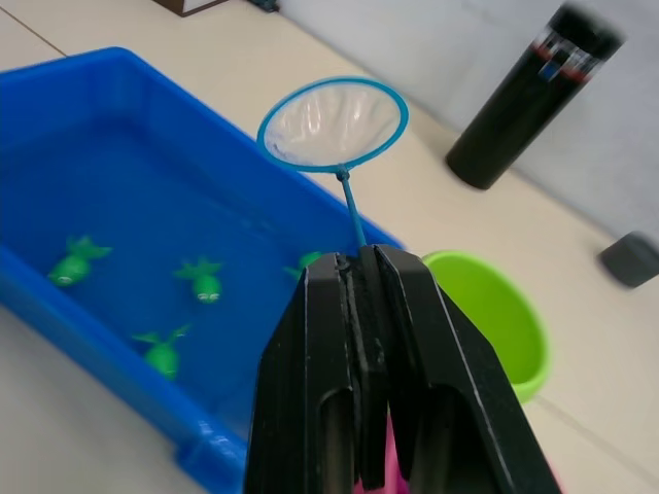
The distance separating the surface at 32,330 and the surface at 464,350 is roughly 26.0 centimeters.
Along the camera's viewing axis, the surface at 334,151 is 20.1 centimeters out.
Depth-wise, the surface at 553,81 exceeds the surface at 32,330 by 24.4 centimeters.
The surface at 99,250 lies at roughly 27.0 centimeters from the camera.
In camera coordinates, the surface at 480,338 has a depth of 6.4 centimeters.
The depth of the surface at 464,350 is 6.1 centimeters.
The camera sees the surface at 640,251 at a depth of 57.1 centimeters.
